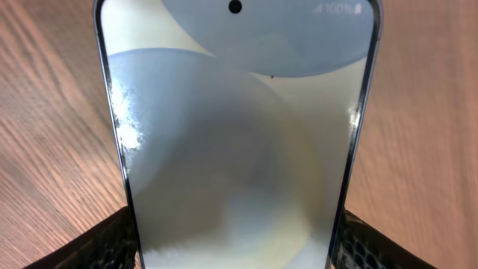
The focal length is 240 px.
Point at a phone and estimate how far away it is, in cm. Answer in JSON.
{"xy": [239, 142], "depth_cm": 7.5}
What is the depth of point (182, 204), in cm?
8.2
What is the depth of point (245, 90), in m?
0.070
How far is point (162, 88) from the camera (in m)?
0.070
